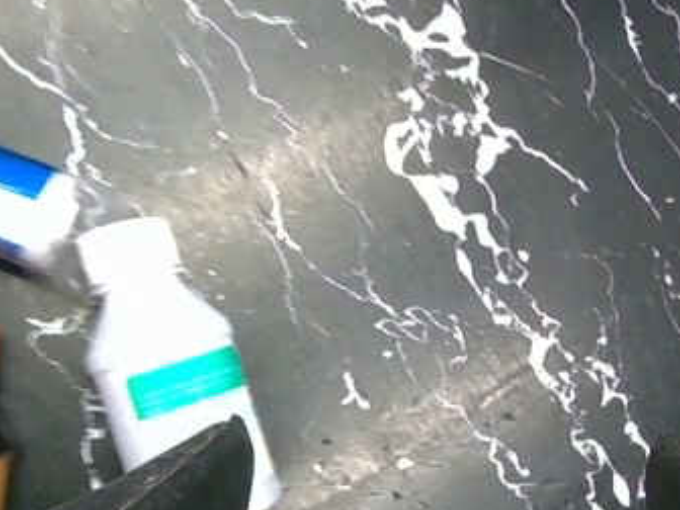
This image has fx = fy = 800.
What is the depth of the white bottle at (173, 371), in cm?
23.6
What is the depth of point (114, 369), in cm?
23.7
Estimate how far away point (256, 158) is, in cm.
29.3
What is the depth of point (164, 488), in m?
0.110
